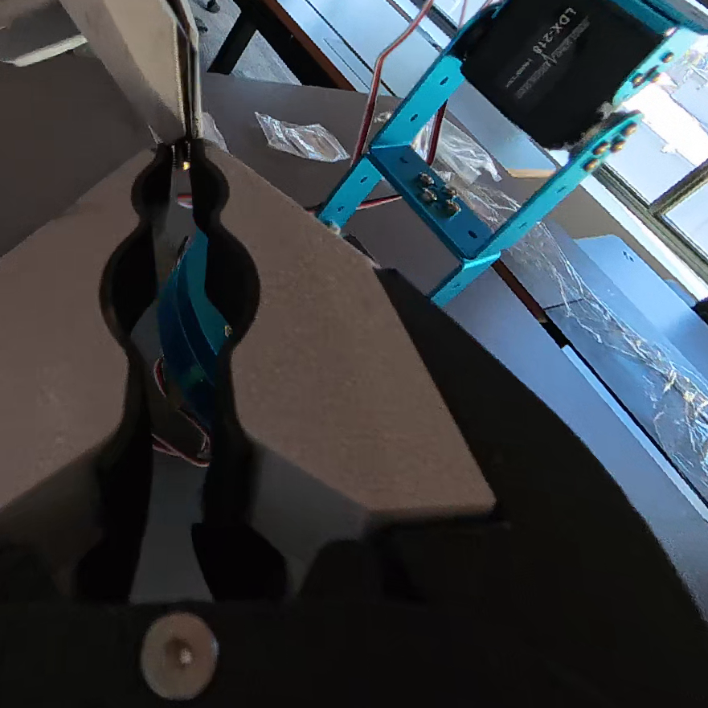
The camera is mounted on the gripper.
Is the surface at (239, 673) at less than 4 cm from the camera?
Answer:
No
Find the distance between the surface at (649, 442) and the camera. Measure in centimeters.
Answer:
55.3 cm
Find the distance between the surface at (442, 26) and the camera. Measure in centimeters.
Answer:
383.7 cm
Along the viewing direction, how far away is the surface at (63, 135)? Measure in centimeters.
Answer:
34.8 cm
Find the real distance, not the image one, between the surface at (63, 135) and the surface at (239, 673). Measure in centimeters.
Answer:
37.0 cm
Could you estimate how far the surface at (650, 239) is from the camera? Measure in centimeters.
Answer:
339.4 cm
